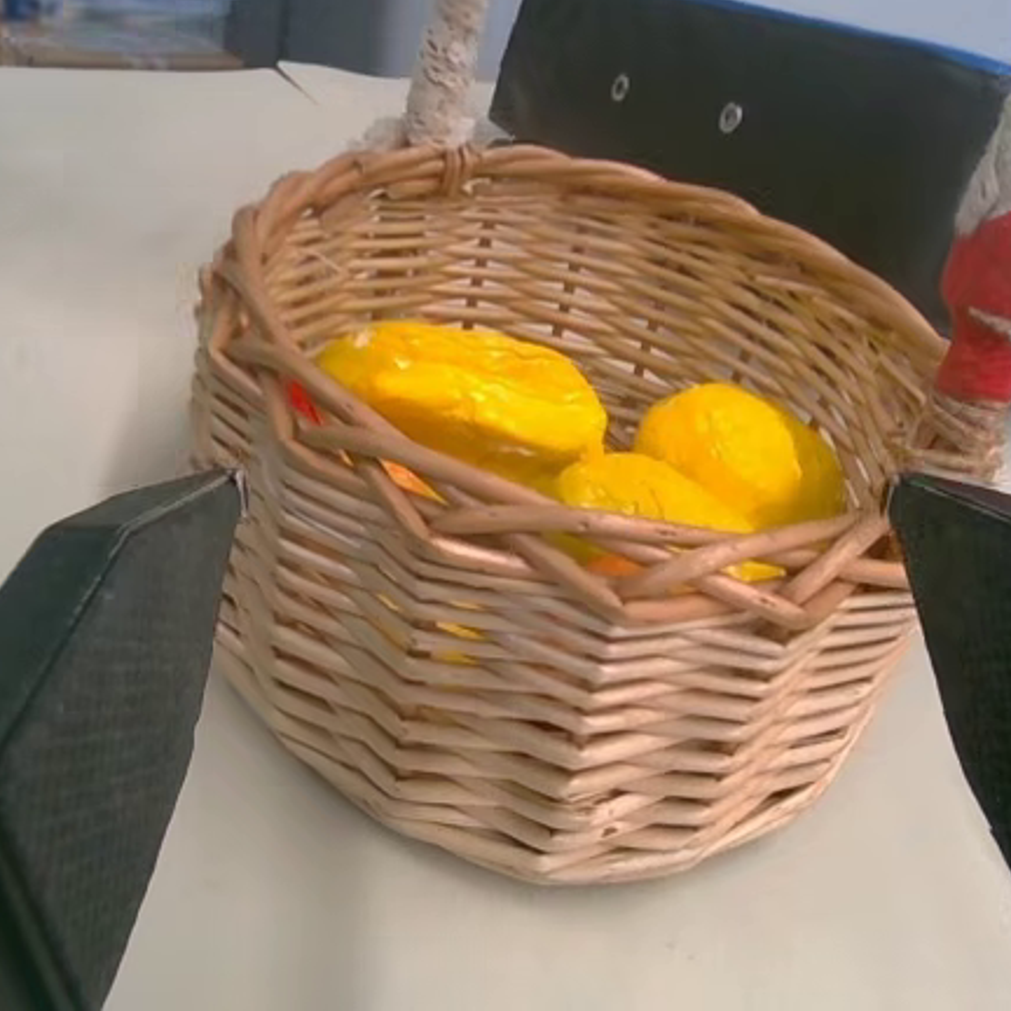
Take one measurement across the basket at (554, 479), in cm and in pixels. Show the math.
Physical size ≈ 18.8 cm
Opposite edges: (275, 189), (835, 771)
Apparent size = √((835 − 275)² + (771 − 189)²) = 808 px
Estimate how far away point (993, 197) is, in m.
0.149
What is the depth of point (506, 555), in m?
0.143
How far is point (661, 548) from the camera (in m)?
0.141
